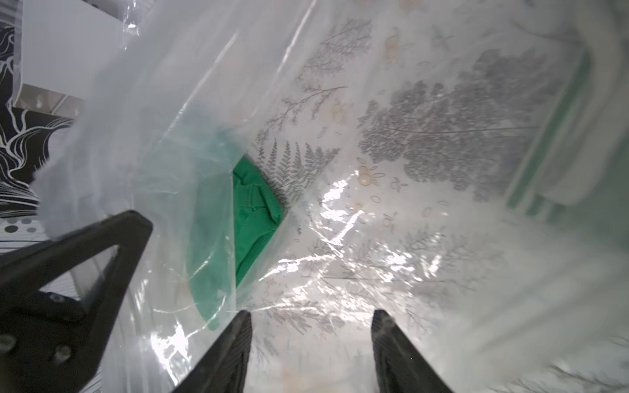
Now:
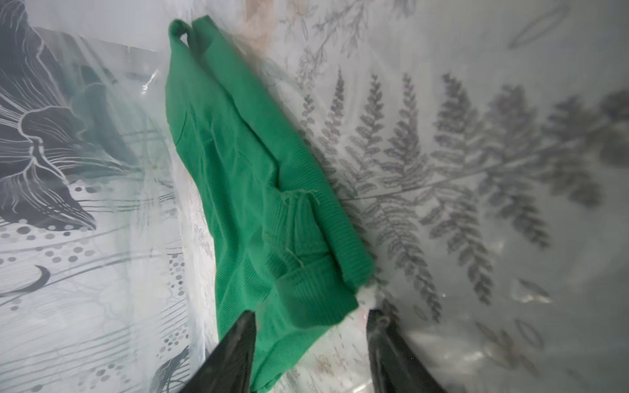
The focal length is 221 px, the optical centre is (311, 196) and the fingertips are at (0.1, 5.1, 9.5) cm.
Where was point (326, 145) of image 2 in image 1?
[269, 171]
